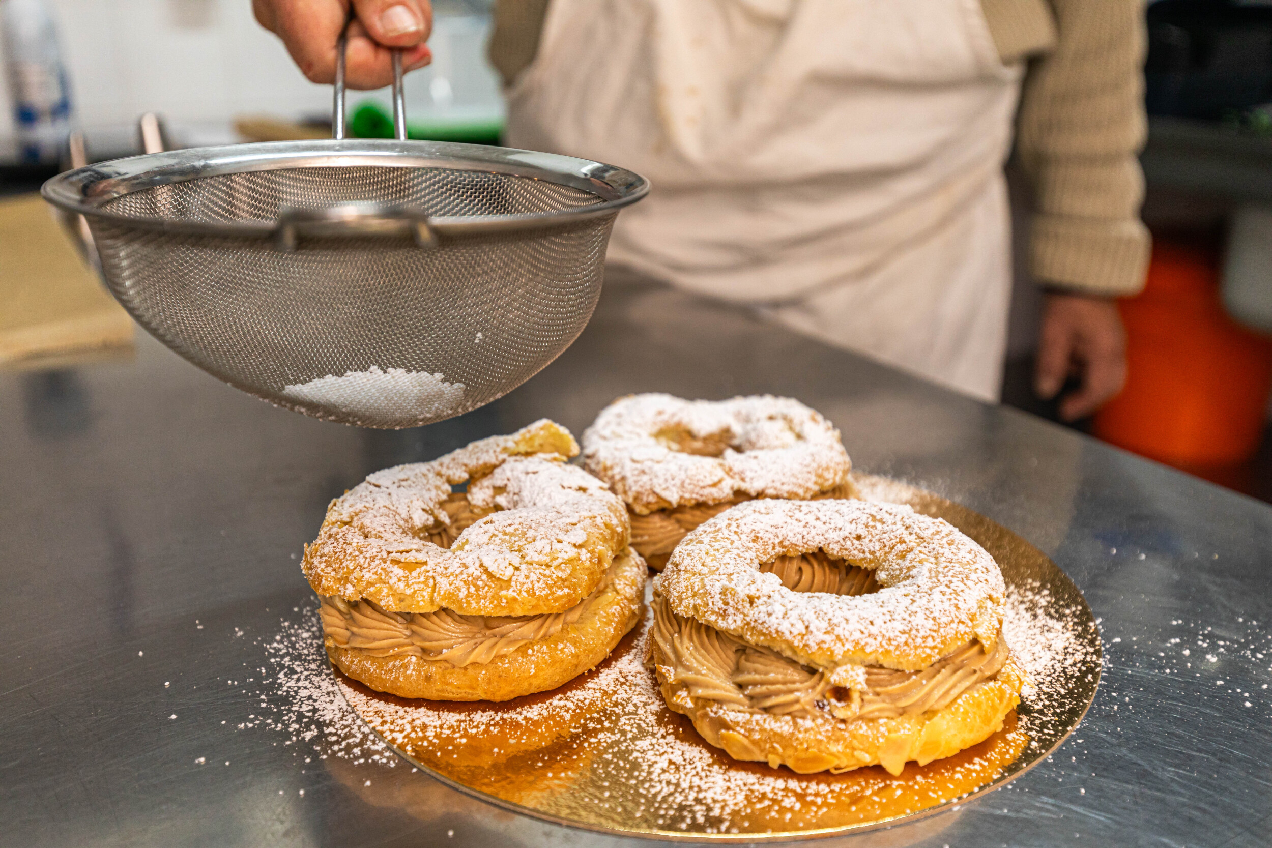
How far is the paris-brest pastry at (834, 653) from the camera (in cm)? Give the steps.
Edge pixels: (649, 646), (1007, 646)
Actual size ~ 9.9 cm
Size in pixels = 1007 - 649 = 358 px
Focal length ~ 1570 px
Distance = focal length * actual size / size in pixels = 1570 * 9.9 / 358 = 43.4 cm
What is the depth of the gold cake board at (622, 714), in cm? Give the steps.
Edge pixels: (469, 794), (1061, 572)
Actual size ~ 17.3 cm
Size in pixels = sqrt((1061 - 469)**2 + (794 - 572)**2) = 632 px
Distance = focal length * actual size / size in pixels = 1570 * 17.3 / 632 = 43.0 cm
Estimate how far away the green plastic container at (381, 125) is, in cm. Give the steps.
Edge pixels: (348, 119), (503, 127)
Actual size ~ 13.3 cm
Size in pixels = sqrt((503 - 348)**2 + (127 - 119)**2) = 155 px
Distance = focal length * actual size / size in pixels = 1570 * 13.3 / 155 = 134.7 cm
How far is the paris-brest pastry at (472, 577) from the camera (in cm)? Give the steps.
Edge pixels: (321, 621), (628, 524)
Actual size ~ 9.4 cm
Size in pixels = sqrt((628 - 321)**2 + (621 - 524)**2) = 322 px
Distance = focal length * actual size / size in pixels = 1570 * 9.4 / 322 = 45.8 cm
